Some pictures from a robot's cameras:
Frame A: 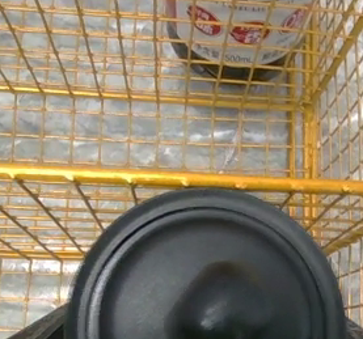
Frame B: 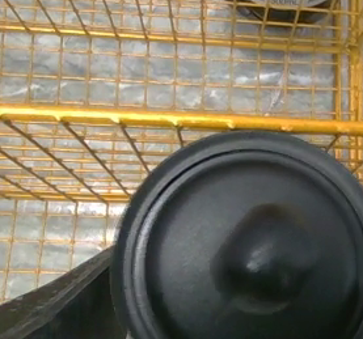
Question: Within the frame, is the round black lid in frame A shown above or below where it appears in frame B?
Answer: Below

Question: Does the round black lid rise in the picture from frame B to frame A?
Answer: No

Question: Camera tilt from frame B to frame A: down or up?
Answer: Up

